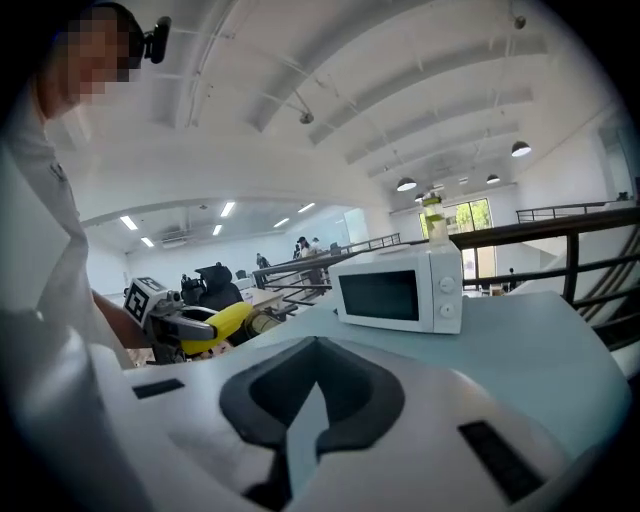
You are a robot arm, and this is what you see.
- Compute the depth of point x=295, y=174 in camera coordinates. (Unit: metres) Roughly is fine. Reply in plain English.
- From where the picture was taken, point x=295, y=174 is about 2.8 meters away.
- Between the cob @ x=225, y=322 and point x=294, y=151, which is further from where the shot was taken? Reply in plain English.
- As for point x=294, y=151 and the cob @ x=225, y=322, the farther away is point x=294, y=151.
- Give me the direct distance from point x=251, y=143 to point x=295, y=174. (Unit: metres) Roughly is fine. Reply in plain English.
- The direct distance between point x=251, y=143 and point x=295, y=174 works out to 1.0 meters.
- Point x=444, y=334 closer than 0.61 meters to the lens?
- yes
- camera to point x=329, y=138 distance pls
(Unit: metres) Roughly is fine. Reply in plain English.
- In camera coordinates, point x=329, y=138 has a depth of 3.1 meters.
